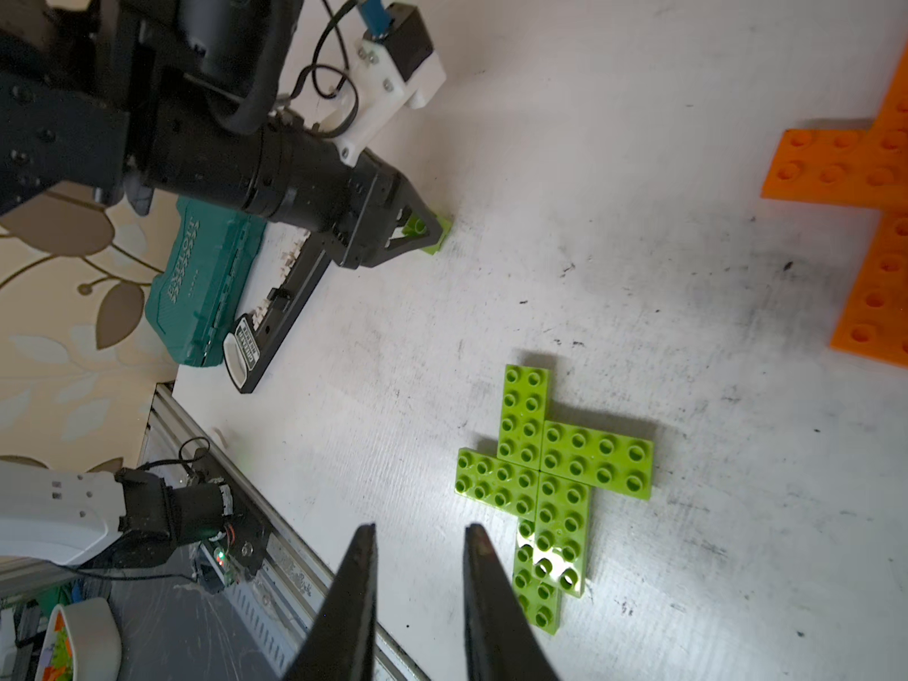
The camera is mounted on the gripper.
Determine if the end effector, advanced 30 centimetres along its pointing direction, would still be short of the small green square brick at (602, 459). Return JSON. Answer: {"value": false}
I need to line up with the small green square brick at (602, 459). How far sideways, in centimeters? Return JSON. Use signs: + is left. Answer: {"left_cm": -10.9}
